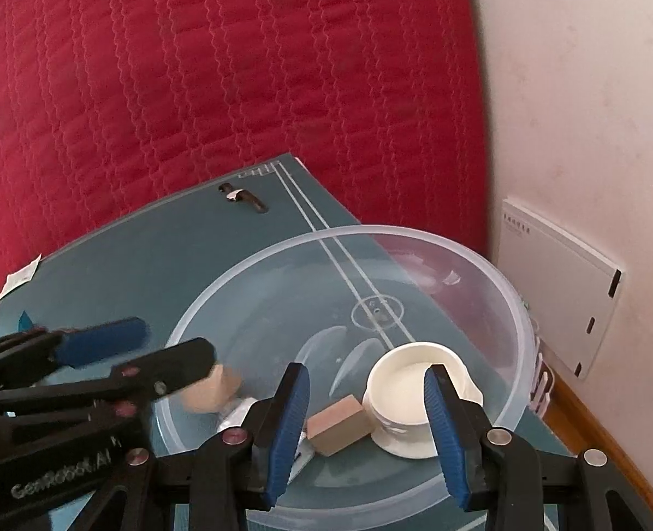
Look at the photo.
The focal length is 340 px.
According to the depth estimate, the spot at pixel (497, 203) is 84.3 cm from the camera.
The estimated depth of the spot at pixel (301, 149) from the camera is 67.9 cm.
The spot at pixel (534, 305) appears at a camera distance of 77.6 cm.
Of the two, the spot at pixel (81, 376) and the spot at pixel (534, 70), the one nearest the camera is the spot at pixel (81, 376).
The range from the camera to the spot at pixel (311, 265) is 28.2 cm.
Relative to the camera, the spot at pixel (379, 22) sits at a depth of 57.5 cm.
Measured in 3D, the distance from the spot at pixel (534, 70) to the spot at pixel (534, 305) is 60.0 cm.
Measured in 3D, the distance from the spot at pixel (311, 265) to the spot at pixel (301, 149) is 46.7 cm.
